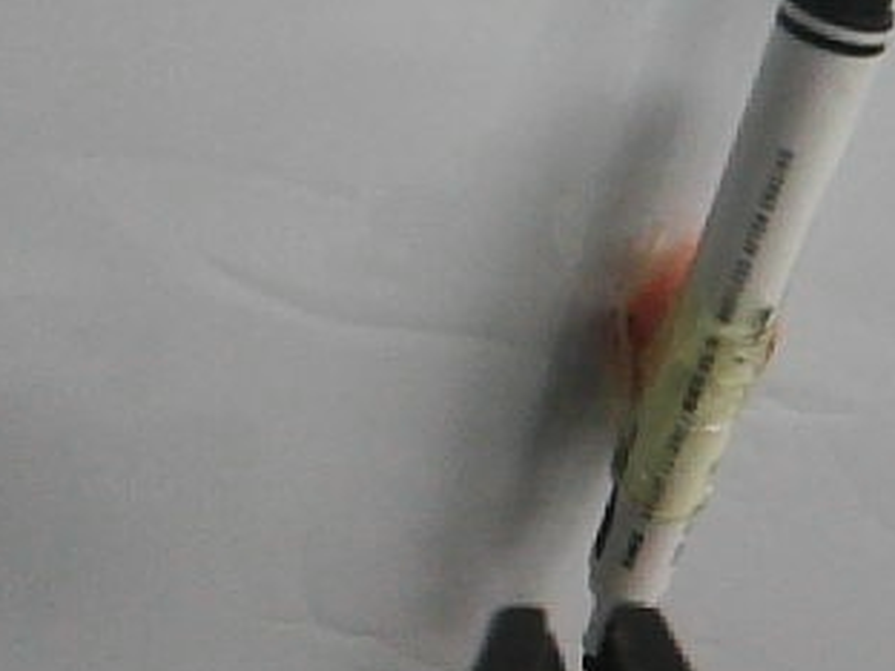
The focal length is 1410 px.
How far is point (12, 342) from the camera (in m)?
0.202
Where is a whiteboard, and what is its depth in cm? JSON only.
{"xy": [196, 75], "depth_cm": 18.5}
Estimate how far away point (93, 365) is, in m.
0.208
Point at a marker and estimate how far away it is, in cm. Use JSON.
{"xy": [833, 18], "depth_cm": 18.4}
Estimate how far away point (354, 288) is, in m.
0.213
